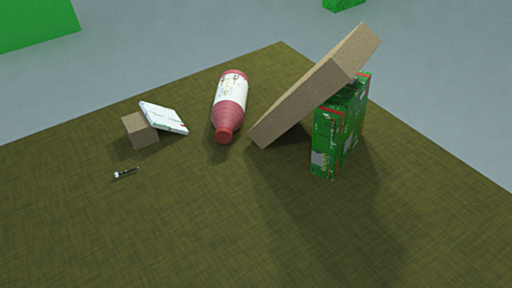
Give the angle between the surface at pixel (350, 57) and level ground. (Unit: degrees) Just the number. 38
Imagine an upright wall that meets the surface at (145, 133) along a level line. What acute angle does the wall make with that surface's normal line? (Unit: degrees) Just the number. 89
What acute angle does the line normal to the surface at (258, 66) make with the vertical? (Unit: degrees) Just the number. 0
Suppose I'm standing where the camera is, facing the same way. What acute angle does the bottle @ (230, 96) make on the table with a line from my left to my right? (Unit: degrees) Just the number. 86
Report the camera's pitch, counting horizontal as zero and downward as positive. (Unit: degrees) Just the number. 43
